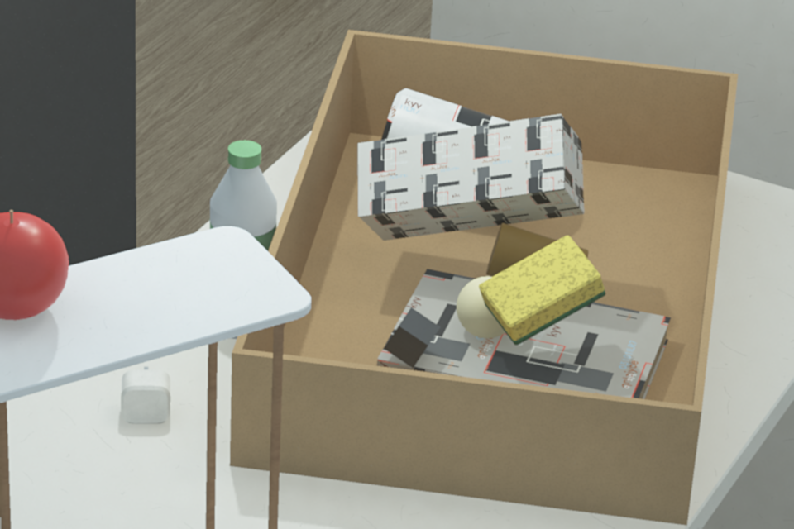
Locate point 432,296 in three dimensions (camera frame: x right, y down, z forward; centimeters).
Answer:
(3.3, 3.0, 267.9)

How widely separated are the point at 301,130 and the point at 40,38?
1689 mm

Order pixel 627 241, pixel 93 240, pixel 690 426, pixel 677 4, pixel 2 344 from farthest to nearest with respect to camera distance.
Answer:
1. pixel 93 240
2. pixel 677 4
3. pixel 627 241
4. pixel 690 426
5. pixel 2 344

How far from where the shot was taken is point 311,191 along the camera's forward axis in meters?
2.74

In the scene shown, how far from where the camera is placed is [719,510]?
132.45 inches

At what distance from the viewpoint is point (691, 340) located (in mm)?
2683

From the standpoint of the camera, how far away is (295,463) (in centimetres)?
247.6

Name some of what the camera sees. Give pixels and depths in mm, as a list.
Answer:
- plug (145, 397): 2516 mm
- sponge (542, 290): 2544 mm

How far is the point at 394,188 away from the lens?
104.53 inches

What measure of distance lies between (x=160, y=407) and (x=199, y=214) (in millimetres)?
1994

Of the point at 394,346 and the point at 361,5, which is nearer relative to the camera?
the point at 394,346

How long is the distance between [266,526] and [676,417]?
1.175 feet

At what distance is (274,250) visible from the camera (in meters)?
2.56

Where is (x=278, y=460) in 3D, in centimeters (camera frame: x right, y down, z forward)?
(-9.2, 15.3, 221.6)

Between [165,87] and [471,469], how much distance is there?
248.4 cm

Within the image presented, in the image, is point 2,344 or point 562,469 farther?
point 562,469

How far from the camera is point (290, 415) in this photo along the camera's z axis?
244.9cm

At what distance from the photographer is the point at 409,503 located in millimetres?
2455
